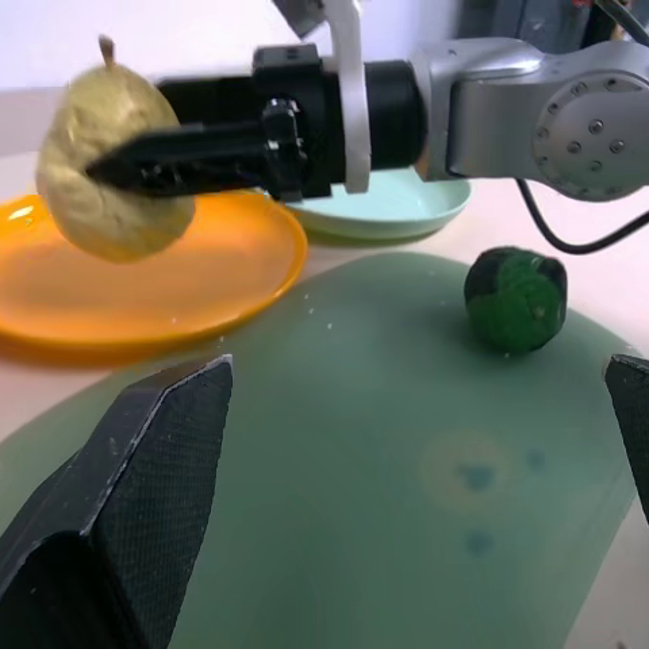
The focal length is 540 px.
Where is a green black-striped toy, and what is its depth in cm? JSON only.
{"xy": [518, 296], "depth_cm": 26.6}
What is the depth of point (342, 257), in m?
0.365
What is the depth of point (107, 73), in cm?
20.4
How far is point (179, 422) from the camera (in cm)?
7.6
